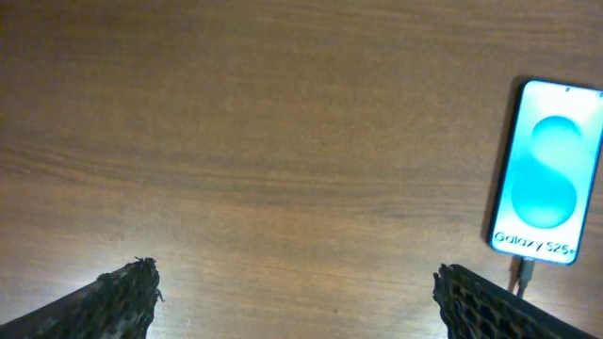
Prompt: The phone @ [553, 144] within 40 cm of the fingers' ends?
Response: yes

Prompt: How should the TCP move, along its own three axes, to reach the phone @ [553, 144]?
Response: right by 22.7 cm / down by 2.7 cm / forward by 18.5 cm

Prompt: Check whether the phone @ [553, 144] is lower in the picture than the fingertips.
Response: no

